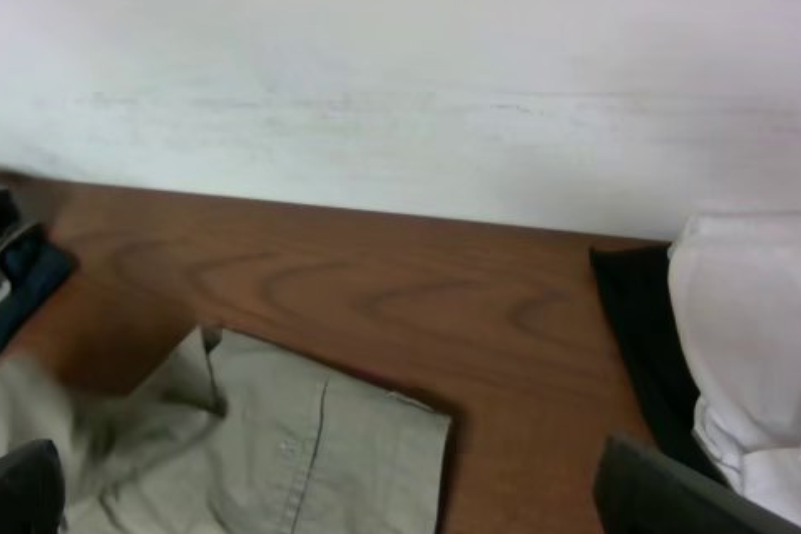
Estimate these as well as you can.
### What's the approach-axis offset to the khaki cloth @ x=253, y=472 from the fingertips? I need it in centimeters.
27.8

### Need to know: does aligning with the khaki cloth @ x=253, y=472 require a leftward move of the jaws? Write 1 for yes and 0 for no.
1

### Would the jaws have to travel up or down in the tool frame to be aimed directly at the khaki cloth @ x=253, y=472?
down

